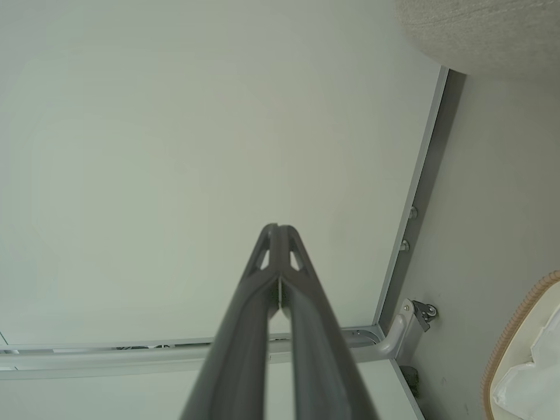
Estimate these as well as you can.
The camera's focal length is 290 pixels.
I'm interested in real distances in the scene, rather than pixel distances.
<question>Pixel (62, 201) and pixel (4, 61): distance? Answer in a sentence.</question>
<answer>That's roughly 11.8 inches.</answer>
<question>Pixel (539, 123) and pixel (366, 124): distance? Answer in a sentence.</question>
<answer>That's roughly 11.7 inches.</answer>
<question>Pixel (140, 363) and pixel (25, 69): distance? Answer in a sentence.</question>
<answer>That's roughly 29.9 inches.</answer>
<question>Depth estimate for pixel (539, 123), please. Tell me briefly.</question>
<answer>18.7 inches, roughly.</answer>
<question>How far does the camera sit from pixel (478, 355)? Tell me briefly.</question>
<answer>Approximately 24.2 inches.</answer>
